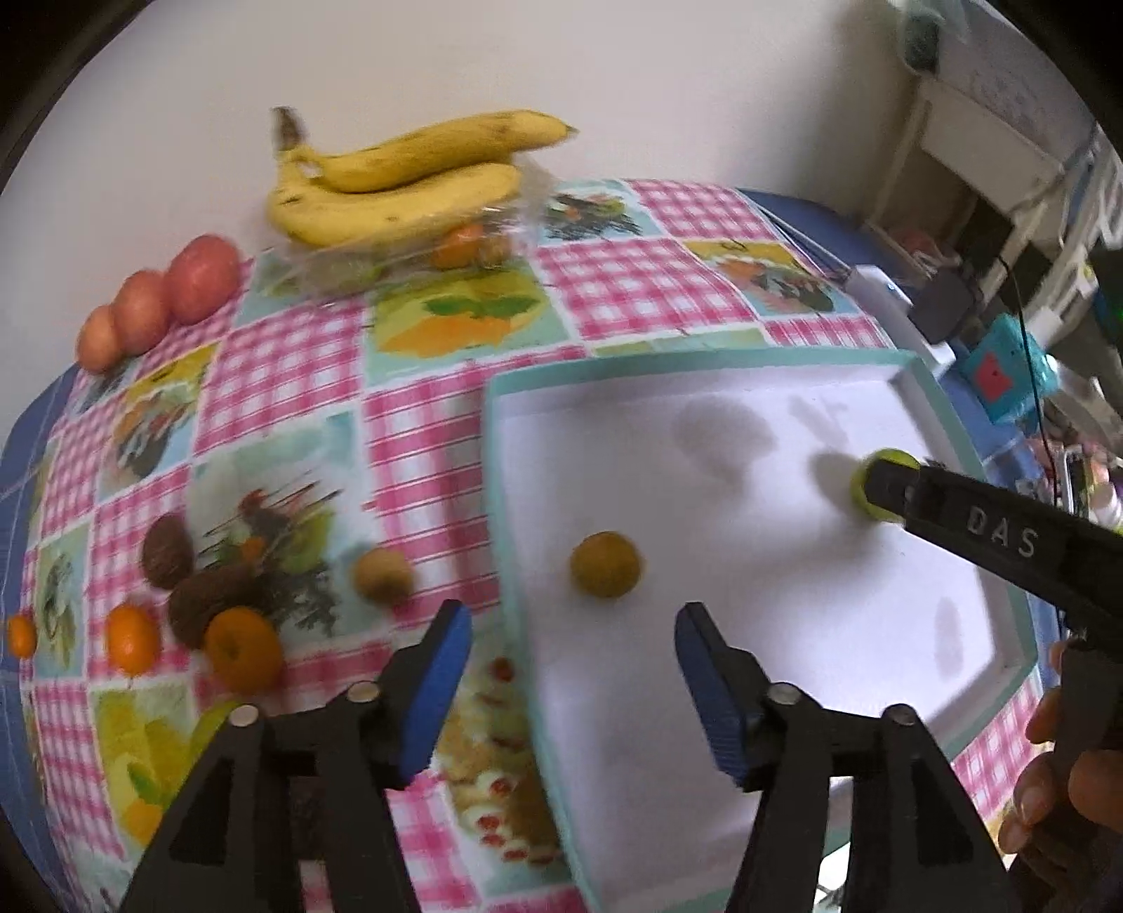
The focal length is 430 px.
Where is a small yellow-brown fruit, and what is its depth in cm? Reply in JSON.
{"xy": [604, 573], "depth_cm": 15.3}
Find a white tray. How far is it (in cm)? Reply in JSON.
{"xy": [738, 366], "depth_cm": 20.7}
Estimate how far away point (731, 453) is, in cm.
20.2
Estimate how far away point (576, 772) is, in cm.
13.8
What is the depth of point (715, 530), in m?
0.184
